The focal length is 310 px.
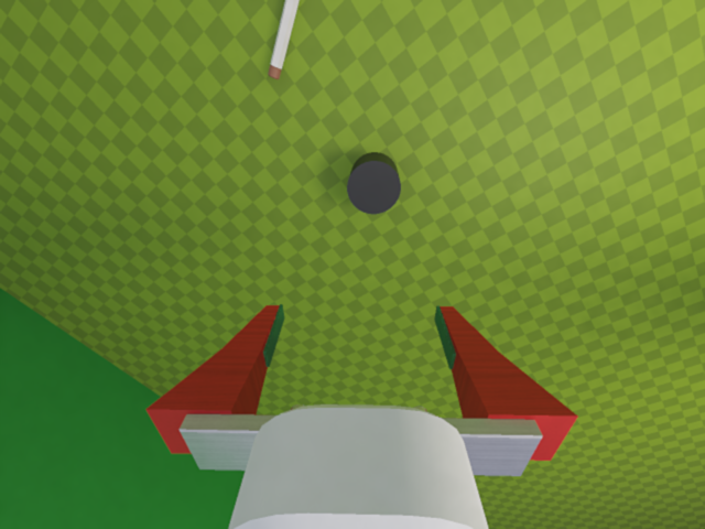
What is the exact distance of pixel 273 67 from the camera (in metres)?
0.26

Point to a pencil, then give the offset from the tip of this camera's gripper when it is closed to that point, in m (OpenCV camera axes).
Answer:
(282,38), offset (-0.061, -0.210, 0.093)

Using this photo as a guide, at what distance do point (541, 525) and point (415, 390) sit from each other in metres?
0.52

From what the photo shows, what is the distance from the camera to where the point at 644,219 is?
31.5cm

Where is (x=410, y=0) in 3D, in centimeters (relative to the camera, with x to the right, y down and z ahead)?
(4.6, -20.8, 24.2)

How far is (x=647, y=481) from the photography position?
0.55 m

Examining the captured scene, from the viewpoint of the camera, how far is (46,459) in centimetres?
38.1

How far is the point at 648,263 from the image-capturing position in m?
0.34

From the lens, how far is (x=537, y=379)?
441mm

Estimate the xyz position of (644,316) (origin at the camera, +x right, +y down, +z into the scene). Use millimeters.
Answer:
(357, 64, 374)

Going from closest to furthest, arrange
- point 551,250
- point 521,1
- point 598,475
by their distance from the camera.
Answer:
1. point 521,1
2. point 551,250
3. point 598,475

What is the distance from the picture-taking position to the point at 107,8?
0.845 ft

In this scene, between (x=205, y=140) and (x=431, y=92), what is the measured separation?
0.725 ft

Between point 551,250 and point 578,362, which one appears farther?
point 578,362

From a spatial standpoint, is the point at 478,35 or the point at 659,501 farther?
the point at 659,501

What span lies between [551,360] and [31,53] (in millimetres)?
666

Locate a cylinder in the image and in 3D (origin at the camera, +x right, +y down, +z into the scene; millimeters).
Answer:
(373, 183), at (19, -72, 275)

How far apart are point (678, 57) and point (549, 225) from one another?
157 millimetres

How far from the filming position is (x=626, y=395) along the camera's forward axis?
0.44m
